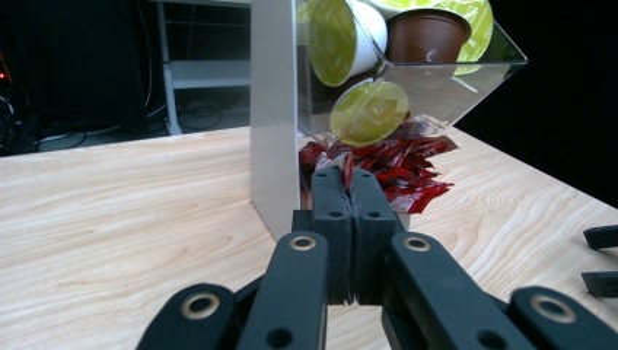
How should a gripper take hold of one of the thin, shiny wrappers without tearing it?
Pinch an edge gently
Is the distance from the camera to the surface at (64, 315) smaller than the distance from the camera to the capsule seen at (372, 111)? Answer in JSON.
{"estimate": false}
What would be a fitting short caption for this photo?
Robot gripper reaching into a dispenser
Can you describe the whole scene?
A black two-fingered gripper reaches towards a dispenser with a pale side panel, standing on a light wood-grain surface. Capsules with yellow-green lids sit in a clear compartment at the top, and shiny red wrappers are piled below. The background is dark, with some cables and a pale frame on the left.
Estimate how far the capsule seen at (372, 111) lies from the surface at (421, 44) in the physical scene. (Unit: m) Roughly is fine. Answer in JSON.
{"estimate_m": 0.05}
I want to know how far the surface at (366, 266) is from the camera. (Unit: m) Roughly is fine. Answer in JSON.
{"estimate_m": 0.08}
